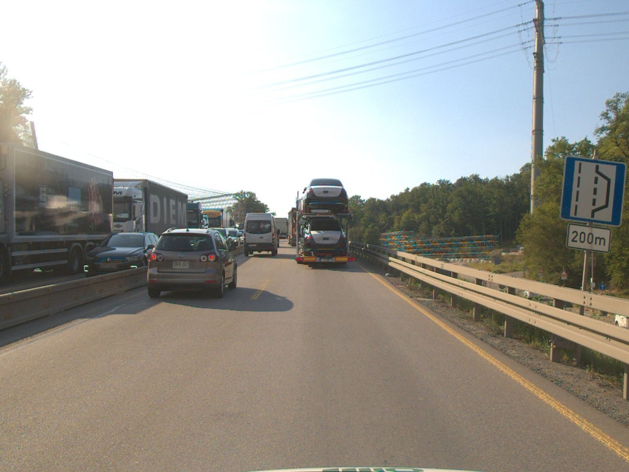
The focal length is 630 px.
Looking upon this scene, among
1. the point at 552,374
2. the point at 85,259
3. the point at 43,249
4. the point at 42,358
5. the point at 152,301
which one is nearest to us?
the point at 552,374

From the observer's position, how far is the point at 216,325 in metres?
10.7

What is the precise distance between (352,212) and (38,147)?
1408 centimetres

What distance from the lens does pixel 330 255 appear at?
93.3ft

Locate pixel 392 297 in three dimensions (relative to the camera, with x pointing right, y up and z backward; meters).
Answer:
(1.91, -1.44, -15.53)

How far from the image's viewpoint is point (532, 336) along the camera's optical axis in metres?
10.1

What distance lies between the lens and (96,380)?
665cm

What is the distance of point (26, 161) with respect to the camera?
733 inches

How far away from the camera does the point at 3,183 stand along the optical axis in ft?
57.5

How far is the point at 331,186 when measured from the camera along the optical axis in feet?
88.5

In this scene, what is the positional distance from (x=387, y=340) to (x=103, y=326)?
4.57 meters

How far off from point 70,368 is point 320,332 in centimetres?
394

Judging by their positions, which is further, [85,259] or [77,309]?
[85,259]

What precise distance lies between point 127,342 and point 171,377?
2475 millimetres

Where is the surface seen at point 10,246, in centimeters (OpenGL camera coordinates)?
(-914, -31, -1951)

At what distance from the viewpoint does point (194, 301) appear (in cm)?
1451

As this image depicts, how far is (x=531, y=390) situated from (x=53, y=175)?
18.1 metres

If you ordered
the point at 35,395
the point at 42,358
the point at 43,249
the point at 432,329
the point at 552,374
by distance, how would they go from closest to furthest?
1. the point at 35,395
2. the point at 552,374
3. the point at 42,358
4. the point at 432,329
5. the point at 43,249

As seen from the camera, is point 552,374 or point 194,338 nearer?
point 552,374

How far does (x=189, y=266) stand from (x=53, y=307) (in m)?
2.97

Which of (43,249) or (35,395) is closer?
(35,395)

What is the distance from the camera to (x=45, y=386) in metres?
6.51

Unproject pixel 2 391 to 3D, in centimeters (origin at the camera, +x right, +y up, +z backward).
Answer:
(-301, -144, -626)
